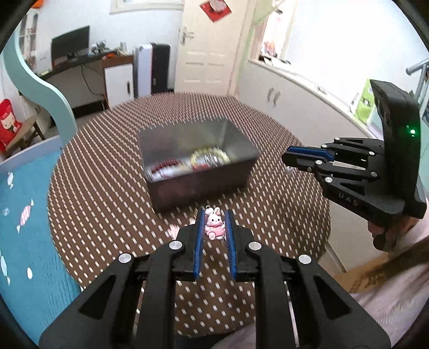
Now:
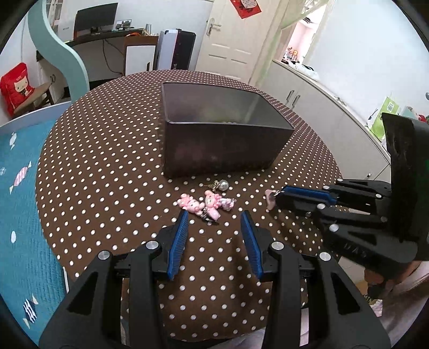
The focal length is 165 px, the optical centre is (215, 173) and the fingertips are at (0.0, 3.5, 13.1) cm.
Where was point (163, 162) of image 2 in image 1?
[151, 201]
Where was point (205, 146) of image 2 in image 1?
[184, 182]
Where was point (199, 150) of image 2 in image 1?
[179, 186]
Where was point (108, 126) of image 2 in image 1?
[100, 169]
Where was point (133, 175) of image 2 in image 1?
[130, 215]
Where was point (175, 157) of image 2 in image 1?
[157, 198]
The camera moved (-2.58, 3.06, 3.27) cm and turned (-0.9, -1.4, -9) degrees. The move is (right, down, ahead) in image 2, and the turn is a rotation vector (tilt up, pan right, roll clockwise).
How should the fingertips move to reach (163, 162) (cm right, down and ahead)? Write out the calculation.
Match in image 1: (151, 201)
Lens distortion: too large to triangulate
Depth by eye: about 15.8 cm
Right of the camera: about -5.2 cm
Down from the camera: about -1.1 cm
From the fingertips = (right, down, depth) - fingertips = (-5.2, -1.1, 15.8) - (0.0, 3.5, 13.1) = (-5.2, -4.6, 2.7) cm
Between the fingers? no
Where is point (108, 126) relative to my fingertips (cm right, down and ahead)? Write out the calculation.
Match in image 1: (100, 169)
Lens distortion: too large to triangulate
Depth by eye: about 19.4 cm
Right of the camera: about -15.3 cm
Down from the camera: about -6.8 cm
From the fingertips = (right, down, depth) - fingertips = (-15.3, -6.8, 19.4) - (0.0, 3.5, 13.1) = (-15.3, -10.3, 6.3) cm
Between the fingers? no
